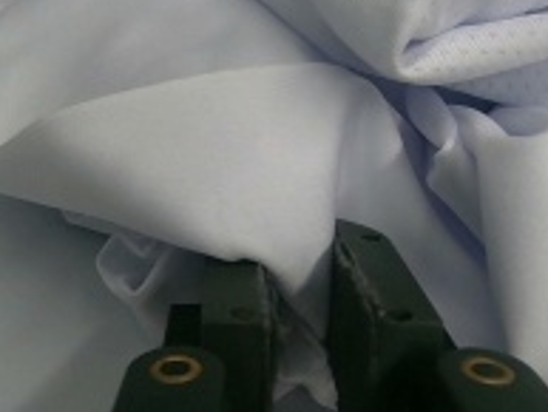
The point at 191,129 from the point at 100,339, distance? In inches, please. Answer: Roughly 1.4 inches.
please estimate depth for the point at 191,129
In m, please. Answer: Somewhere near 0.090 meters.
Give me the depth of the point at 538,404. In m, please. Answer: The depth is 0.067 meters.
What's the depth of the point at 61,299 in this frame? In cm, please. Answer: Around 11.0 centimeters.
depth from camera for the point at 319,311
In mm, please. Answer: Somewhere near 97 millimeters.
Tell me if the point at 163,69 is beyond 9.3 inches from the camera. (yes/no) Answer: No
